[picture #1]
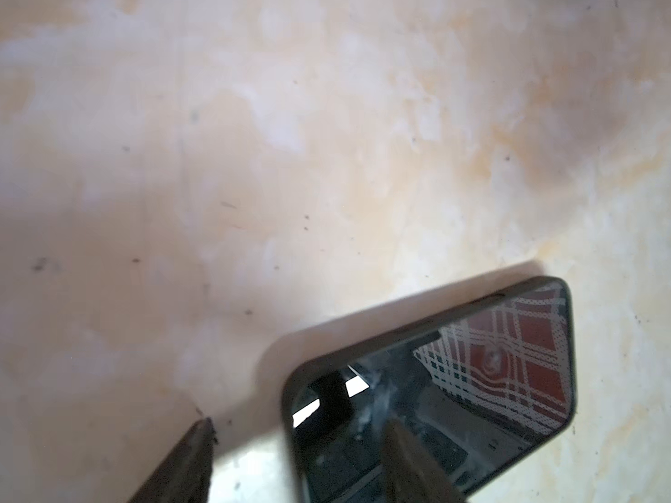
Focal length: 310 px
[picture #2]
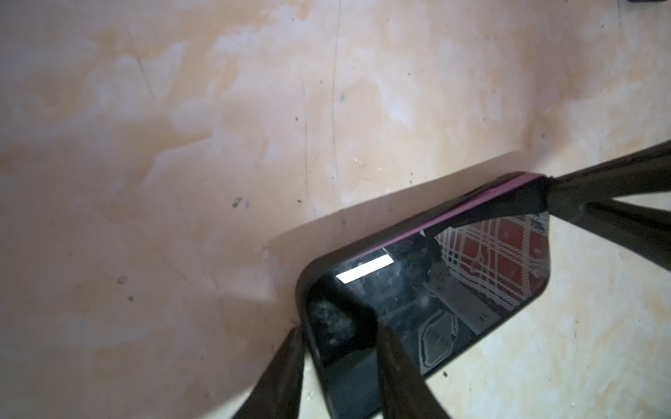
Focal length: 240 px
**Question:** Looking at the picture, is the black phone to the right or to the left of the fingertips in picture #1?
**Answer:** Right.

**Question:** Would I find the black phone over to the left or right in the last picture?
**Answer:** Right.

